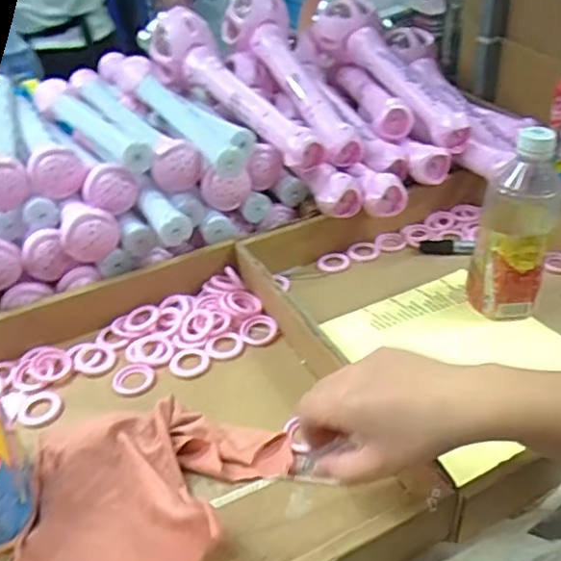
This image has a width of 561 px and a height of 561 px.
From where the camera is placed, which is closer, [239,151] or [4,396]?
[4,396]

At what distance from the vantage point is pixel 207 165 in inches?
25.02

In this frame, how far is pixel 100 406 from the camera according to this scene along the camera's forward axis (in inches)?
20.84

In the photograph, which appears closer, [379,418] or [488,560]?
[379,418]

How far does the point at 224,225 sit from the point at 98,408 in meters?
0.235

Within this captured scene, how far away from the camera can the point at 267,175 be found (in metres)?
0.675

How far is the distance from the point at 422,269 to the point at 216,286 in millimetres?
243

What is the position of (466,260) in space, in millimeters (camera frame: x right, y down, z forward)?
(215, -23, 680)

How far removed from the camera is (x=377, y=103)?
79.3 cm

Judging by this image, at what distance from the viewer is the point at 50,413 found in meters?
0.530

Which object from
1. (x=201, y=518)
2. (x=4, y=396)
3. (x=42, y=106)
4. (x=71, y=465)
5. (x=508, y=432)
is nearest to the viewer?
(x=508, y=432)

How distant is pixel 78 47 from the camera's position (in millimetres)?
1547

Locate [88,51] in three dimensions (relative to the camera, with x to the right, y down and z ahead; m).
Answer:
(-0.498, -0.593, 1.557)

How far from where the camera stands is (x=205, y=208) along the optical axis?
66.1cm

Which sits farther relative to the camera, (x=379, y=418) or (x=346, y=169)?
(x=346, y=169)

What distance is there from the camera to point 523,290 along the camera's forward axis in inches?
22.46

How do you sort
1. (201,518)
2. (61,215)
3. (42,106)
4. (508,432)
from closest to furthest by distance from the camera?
(508,432)
(201,518)
(61,215)
(42,106)

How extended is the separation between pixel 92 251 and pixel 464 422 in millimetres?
399

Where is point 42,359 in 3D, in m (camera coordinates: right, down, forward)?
(-0.230, 0.076, 0.577)

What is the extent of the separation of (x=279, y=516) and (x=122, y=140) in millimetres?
432

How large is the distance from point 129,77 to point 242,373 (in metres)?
0.448

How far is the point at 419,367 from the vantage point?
36.8cm

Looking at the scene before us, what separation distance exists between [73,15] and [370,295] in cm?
121.5
